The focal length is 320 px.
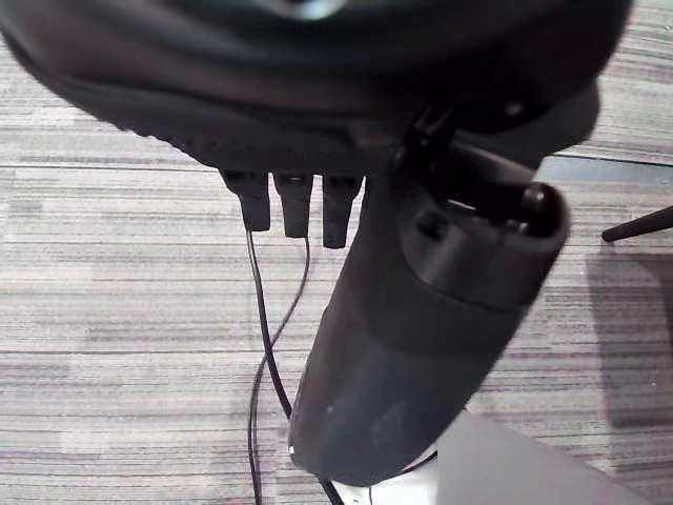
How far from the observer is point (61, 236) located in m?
0.553

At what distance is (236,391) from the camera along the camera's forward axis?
1.738 ft

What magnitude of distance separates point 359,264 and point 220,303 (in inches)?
20.53

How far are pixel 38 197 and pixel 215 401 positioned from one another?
479 mm

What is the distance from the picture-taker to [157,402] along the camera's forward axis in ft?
1.706

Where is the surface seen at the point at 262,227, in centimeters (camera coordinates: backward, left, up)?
(-13.7, 3.2, 1.5)

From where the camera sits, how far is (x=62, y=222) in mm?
557

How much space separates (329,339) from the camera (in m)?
0.093

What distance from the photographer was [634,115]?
2.263 ft

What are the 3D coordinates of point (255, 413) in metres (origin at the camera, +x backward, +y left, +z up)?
(-0.526, 0.136, -0.249)

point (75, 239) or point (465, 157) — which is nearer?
point (465, 157)

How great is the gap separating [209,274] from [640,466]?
842 mm

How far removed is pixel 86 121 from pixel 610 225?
40.71 inches

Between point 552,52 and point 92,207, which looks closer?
point 552,52

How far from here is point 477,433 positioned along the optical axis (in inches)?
6.17

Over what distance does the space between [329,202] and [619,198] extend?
80.2 cm

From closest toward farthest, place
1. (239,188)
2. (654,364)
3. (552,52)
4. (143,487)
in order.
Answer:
(552,52)
(239,188)
(143,487)
(654,364)

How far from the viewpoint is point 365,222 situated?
0.248 ft

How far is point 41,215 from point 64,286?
0.453 ft

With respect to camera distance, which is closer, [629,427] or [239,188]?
[239,188]

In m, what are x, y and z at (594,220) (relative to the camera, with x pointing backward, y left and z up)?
(-0.636, -0.515, 0.086)

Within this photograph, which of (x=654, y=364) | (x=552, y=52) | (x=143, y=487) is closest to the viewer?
(x=552, y=52)

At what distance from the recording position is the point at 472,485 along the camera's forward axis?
0.420 ft
